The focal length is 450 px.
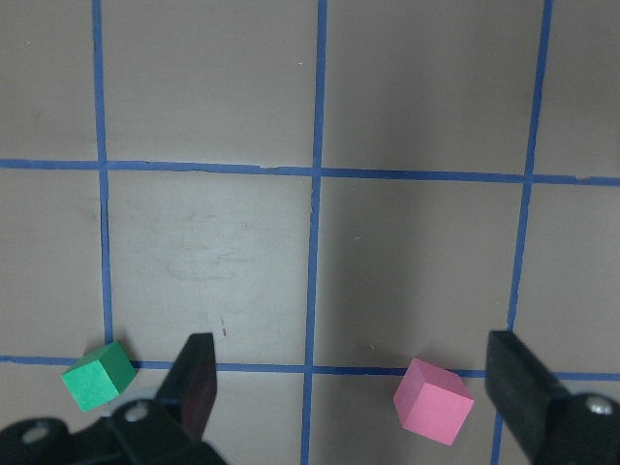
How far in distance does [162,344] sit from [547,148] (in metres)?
0.496

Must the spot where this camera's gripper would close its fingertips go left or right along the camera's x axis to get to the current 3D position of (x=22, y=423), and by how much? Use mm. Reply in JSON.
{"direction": "left", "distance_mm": 72}

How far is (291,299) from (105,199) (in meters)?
0.238

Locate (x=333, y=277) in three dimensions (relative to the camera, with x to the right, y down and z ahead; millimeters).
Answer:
(19, 54, 524)

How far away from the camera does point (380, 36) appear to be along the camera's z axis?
0.483 metres

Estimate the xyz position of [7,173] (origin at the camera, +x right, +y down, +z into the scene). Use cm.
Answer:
(-34.5, -6.4, 50.1)

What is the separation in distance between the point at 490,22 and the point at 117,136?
42.1cm

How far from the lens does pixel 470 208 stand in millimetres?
513

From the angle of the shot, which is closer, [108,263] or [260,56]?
[260,56]

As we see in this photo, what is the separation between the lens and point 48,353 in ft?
1.758

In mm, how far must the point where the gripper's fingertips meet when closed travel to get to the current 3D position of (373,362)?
404

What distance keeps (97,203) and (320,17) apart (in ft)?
1.045

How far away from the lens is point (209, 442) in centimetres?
55.6

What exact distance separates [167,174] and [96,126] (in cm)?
9.1

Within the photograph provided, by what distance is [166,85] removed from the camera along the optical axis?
1.601 feet

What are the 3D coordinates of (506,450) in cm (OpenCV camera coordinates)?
(23.4, 27.3, 56.0)

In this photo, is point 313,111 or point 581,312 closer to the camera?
point 313,111

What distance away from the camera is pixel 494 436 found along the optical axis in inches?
21.94

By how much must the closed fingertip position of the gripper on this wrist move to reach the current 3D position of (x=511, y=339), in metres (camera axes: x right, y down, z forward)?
(0.045, -0.007, -0.026)

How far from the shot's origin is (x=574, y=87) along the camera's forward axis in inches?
19.44

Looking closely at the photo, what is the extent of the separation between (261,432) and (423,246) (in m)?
0.300

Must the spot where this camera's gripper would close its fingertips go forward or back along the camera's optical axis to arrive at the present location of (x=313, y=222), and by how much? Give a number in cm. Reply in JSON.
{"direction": "forward", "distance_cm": 35.5}

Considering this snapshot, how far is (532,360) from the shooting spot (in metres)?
0.120

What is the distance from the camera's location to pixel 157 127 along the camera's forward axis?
0.495 m

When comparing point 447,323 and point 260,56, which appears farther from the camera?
point 447,323
